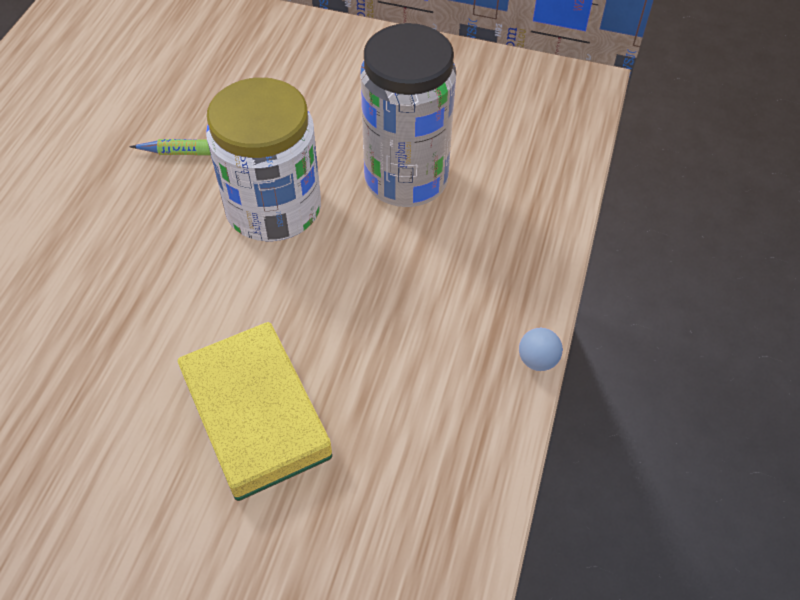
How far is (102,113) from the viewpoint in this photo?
815mm

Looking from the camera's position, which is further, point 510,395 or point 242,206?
point 242,206

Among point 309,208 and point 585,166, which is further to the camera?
point 585,166

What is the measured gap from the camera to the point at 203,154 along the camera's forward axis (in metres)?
0.779

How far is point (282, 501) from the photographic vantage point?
599mm

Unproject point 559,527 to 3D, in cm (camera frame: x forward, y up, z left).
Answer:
(129.4, -34.0, -23.8)

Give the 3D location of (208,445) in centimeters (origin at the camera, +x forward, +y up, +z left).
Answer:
(62.3, -10.5, 13.8)

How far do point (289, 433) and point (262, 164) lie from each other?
7.95 inches

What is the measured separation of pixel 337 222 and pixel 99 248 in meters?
0.200

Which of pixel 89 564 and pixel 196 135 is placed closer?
pixel 89 564

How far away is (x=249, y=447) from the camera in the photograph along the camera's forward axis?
23.40 inches

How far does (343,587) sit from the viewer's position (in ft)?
1.858

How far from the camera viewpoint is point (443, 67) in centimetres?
64.3

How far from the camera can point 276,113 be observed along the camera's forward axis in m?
0.654

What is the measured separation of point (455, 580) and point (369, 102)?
0.355 metres

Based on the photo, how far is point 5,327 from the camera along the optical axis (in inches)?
26.72

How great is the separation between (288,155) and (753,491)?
39.59 inches
